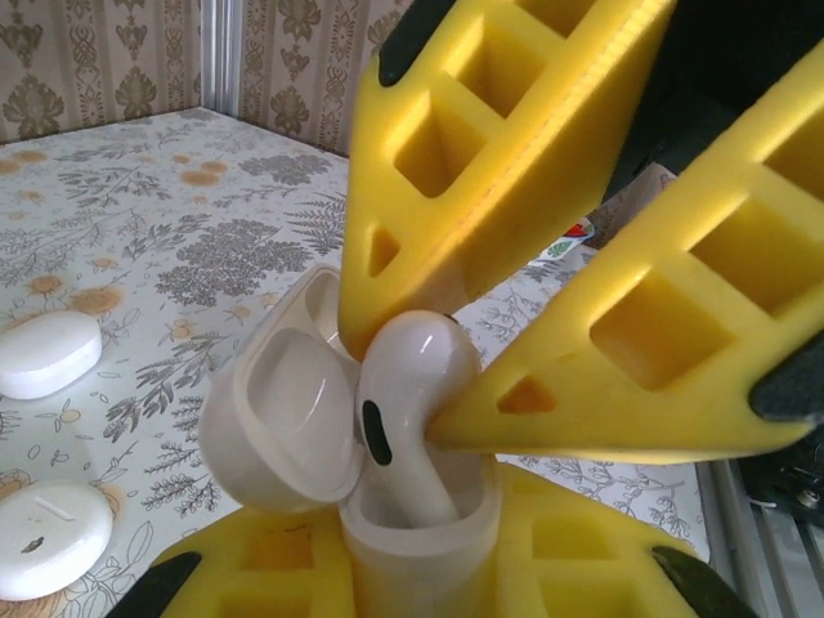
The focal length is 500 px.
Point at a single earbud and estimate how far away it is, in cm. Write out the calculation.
Location: (399, 401)
Edge pixels: (400, 509), (427, 312)
Apparent size = sqrt((427 - 400)^2 + (509 - 312)^2) = 199 px
Physical size: about 2.5 cm
Depth = focal length * physical size / apparent size = 500 * 2.5 / 199 = 6.3 cm
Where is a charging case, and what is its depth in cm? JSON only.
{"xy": [419, 547], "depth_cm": 5.7}
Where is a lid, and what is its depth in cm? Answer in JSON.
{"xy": [277, 431], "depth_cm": 6.1}
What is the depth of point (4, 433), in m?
0.256
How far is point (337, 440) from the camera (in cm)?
6.8
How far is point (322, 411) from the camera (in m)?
0.070
